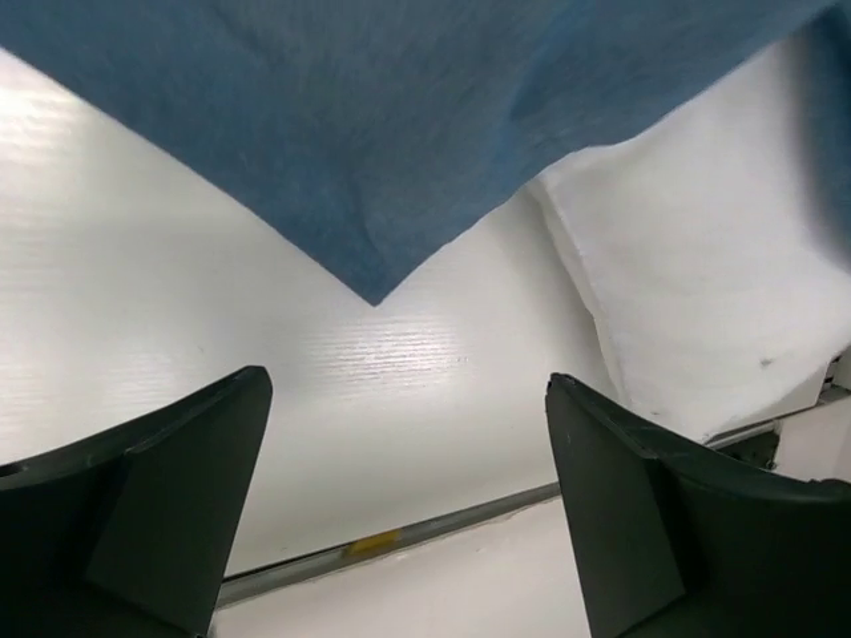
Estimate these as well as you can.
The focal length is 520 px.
The plump white fabric pillow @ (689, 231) left of the gripper?
no

Question for the scene: gripper goes 6.2 cm ahead in its facing direction — is the plump white fabric pillow still beyond it?
yes

